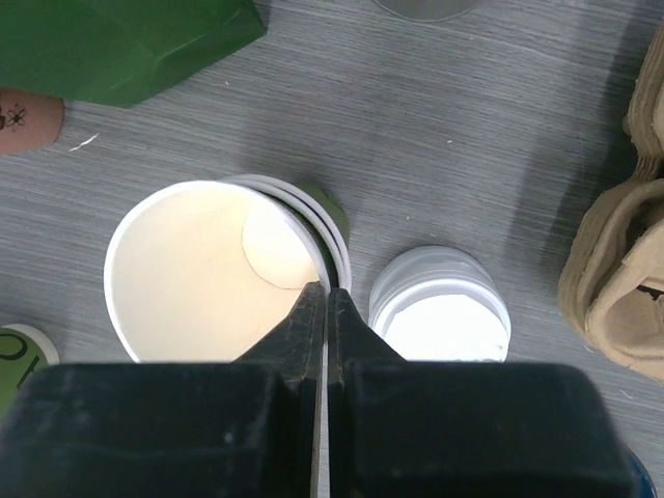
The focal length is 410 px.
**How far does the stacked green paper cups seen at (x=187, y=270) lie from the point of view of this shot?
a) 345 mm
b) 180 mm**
b

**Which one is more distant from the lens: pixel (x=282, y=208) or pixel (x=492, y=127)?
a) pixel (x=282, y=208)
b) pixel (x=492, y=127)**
b

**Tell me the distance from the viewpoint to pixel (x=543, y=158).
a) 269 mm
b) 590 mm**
a

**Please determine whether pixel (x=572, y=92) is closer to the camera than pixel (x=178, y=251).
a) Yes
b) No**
b

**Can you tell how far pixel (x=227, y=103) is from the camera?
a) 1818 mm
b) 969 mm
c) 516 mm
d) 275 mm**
d

